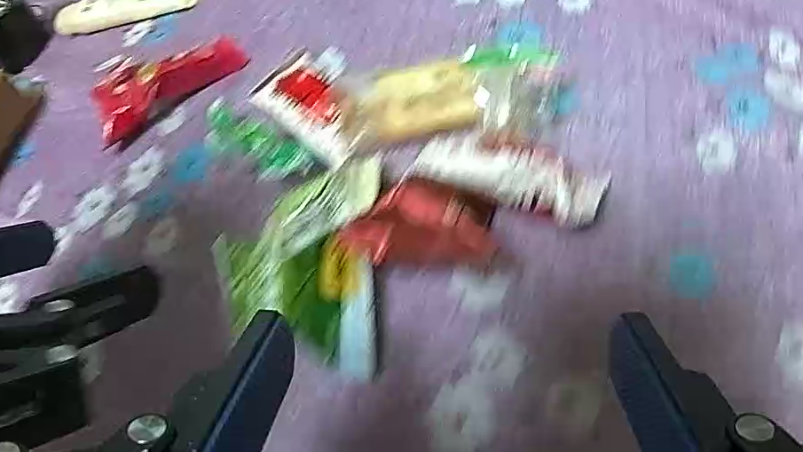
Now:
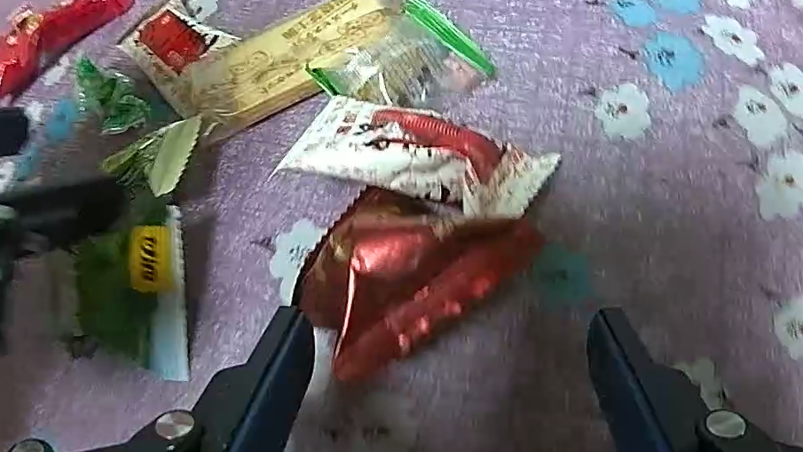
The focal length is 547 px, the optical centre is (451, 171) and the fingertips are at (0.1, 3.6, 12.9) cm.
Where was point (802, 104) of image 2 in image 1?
out of view
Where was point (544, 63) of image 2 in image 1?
[650, 116]
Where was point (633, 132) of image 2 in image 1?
[726, 165]
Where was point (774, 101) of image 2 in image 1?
out of view
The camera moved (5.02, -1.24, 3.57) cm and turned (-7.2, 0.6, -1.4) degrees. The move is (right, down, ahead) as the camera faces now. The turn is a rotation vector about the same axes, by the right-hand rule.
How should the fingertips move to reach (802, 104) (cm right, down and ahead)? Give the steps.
Same point in image 1: out of view, so can't triangulate
Depth by eye ≈ 14.4 cm
Right of the camera ≈ 10.9 cm
Down from the camera ≈ -2.1 cm
Offset = (right, down, depth) − fingertips = (10.9, -2.1, 14.4) − (0.1, 3.6, 12.9) = (10.8, -5.7, 1.5) cm
If I closed now, would that point be between the fingertips? no
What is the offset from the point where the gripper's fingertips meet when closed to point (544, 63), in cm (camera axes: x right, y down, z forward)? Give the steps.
Same point in image 1: (650, 116)
Lens distortion: too large to triangulate
Depth by eye ≈ 17.7 cm
Right of the camera = (x − centre x) × depth ÷ focal length = (544 − 451) × 17.7 ÷ 547 = 3.0 cm
Down from the camera = (y − centre y) × depth ÷ focal length = (63 − 171) × 17.7 ÷ 547 = -3.5 cm
Offset = (right, down, depth) − fingertips = (3.0, -3.5, 17.7) − (0.1, 3.6, 12.9) = (2.9, -7.1, 4.8) cm
If I closed now, would that point be between the fingertips? no
